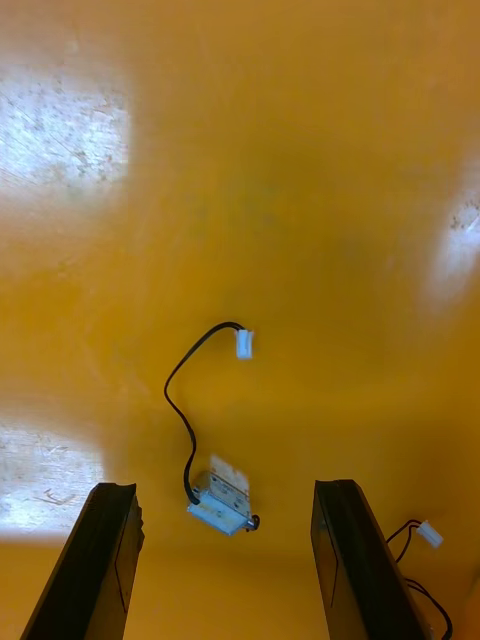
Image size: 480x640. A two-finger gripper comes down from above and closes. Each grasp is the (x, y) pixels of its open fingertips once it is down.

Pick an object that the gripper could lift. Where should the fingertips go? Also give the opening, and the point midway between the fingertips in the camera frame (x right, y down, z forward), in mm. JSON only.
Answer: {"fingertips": [[185, 561], [254, 441]], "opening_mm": 56, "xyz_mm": [-4, 70, 140]}

